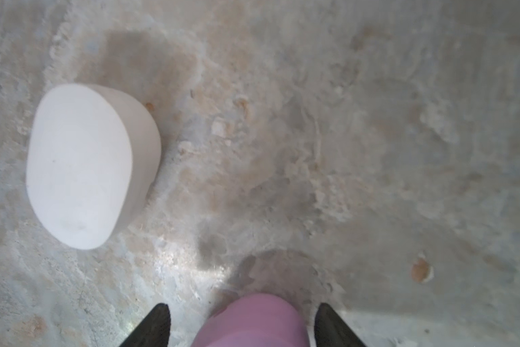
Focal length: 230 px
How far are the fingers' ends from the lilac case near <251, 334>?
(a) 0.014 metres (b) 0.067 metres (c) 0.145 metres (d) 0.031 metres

(a) 0.014 metres

